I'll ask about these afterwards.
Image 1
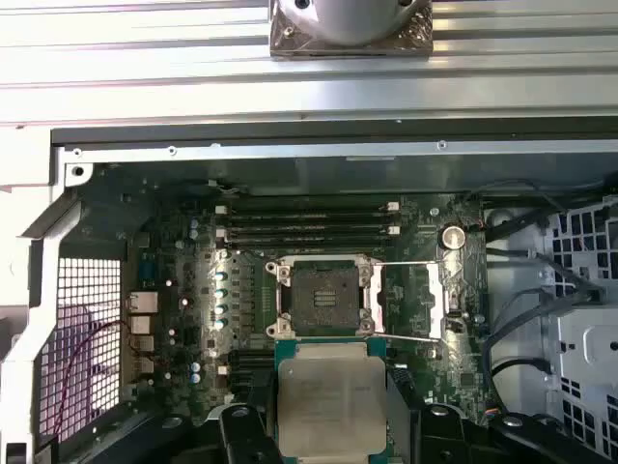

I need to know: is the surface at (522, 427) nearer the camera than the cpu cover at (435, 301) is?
Yes
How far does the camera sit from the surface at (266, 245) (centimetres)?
Its depth is about 34.0 centimeters.
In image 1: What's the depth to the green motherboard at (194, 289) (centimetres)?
The green motherboard at (194, 289) sits about 33.9 centimeters away.
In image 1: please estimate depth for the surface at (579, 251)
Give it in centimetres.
30.6 centimeters.
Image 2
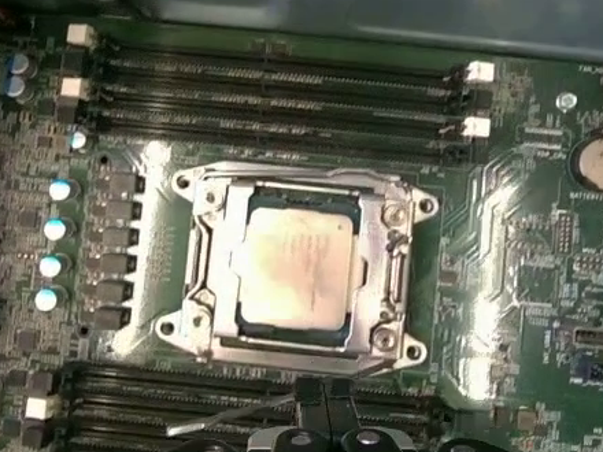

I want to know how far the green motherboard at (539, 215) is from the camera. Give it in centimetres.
Roughly 21.2 centimeters from the viewpoint.
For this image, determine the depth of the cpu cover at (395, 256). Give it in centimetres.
I'd estimate 20.5 centimeters.
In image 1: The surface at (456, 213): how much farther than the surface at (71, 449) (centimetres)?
10.3 centimeters, approximately.
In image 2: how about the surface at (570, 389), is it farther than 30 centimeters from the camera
No
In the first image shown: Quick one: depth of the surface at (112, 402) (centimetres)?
That's 28.7 centimeters.
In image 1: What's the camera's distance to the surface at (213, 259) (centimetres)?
I'd estimate 34.1 centimeters.
